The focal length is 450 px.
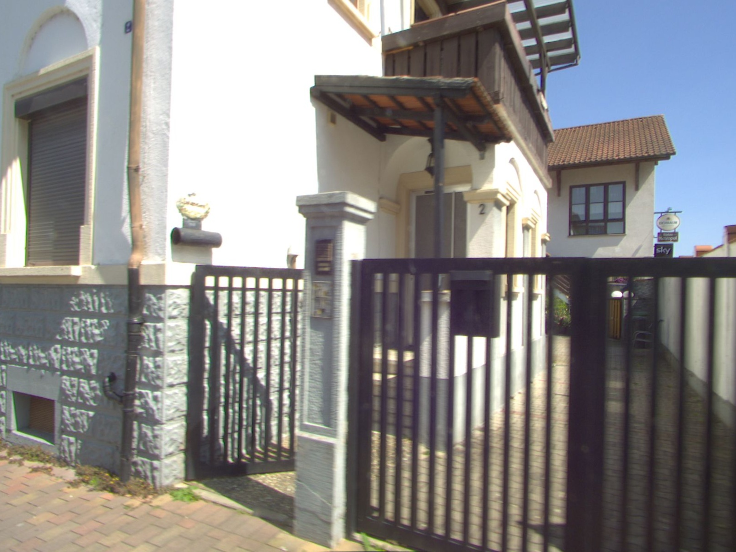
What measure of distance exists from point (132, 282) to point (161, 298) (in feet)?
0.80

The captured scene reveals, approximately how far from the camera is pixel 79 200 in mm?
4037

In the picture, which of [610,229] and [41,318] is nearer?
[41,318]

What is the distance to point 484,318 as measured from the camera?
2254 mm

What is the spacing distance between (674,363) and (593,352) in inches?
107

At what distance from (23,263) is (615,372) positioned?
994cm

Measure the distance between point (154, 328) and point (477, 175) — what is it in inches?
156

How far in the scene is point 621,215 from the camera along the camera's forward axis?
19574 mm

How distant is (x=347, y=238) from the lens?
2559 millimetres

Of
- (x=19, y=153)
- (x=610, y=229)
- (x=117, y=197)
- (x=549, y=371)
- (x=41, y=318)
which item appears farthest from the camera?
(x=610, y=229)

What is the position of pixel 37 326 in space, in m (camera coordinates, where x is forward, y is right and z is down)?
(3.94, -2.86, 0.43)

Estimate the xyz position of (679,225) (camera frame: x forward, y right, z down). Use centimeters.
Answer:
(1826, 1267, -196)

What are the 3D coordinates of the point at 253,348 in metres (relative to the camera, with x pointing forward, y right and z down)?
(3.91, -0.99, 0.61)

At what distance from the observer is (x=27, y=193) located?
4.45m

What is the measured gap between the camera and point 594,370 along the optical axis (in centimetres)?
953

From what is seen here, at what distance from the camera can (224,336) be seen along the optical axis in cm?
363

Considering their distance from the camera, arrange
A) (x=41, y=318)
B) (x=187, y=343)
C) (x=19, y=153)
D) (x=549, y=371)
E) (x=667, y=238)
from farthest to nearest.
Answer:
(x=667, y=238), (x=549, y=371), (x=19, y=153), (x=41, y=318), (x=187, y=343)

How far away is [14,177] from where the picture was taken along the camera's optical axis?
4.39m

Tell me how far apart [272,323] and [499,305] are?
246 centimetres

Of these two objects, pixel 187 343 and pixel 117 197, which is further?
pixel 117 197

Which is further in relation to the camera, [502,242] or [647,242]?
[647,242]

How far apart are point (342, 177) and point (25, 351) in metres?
3.45

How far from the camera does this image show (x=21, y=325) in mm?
4084
